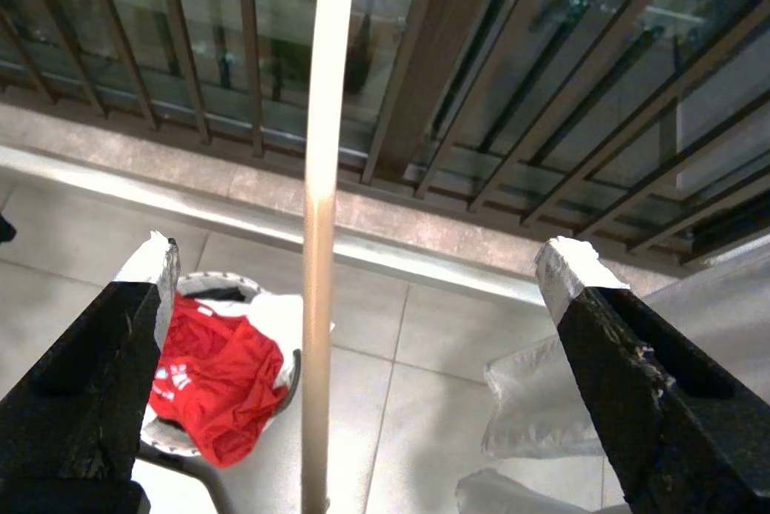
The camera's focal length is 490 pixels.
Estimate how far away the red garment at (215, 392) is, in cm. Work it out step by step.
Actual size ≈ 25.0 cm
Opposite edges: (197, 445), (241, 317)
Apparent size = √((241 − 197)² + (445 − 317)²) = 135 px
Distance = focal length × actual size / apparent size = 490 × 25.0 / 135 = 90.7 cm
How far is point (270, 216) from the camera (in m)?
1.230
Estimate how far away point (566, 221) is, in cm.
108.6
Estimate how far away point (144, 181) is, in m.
1.160
